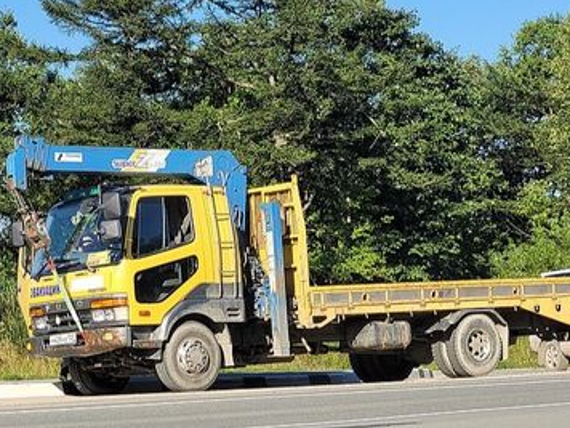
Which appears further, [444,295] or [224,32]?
[224,32]

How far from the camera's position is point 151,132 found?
175 feet

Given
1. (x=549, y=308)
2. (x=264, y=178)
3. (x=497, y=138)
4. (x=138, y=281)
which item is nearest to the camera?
(x=138, y=281)

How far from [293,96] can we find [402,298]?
3106 centimetres

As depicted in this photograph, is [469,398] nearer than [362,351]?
Yes

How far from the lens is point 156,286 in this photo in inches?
708

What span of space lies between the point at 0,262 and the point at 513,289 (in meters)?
43.4

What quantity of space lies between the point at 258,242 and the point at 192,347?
1987mm

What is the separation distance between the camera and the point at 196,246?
18.4m

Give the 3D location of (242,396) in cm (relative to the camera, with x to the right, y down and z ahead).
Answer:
(-50, 216, 1691)

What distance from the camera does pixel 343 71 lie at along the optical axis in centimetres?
5122

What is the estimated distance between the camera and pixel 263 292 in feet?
62.7

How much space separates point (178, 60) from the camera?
5491cm

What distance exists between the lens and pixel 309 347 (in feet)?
65.3

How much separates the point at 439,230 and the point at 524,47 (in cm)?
2199

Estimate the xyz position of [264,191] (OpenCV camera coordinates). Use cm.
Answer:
(-28, -31, 1981)

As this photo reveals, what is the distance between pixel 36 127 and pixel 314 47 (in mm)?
13214

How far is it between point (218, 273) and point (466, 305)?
4019mm

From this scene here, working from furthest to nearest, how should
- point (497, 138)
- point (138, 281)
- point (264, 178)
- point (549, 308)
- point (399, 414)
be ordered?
point (497, 138), point (264, 178), point (549, 308), point (138, 281), point (399, 414)

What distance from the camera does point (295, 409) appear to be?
14571 millimetres

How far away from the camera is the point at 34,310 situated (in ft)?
61.2

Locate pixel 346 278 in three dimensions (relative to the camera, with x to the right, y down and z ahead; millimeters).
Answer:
(2355, 2446, 54631)

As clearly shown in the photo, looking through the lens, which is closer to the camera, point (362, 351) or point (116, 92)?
point (362, 351)
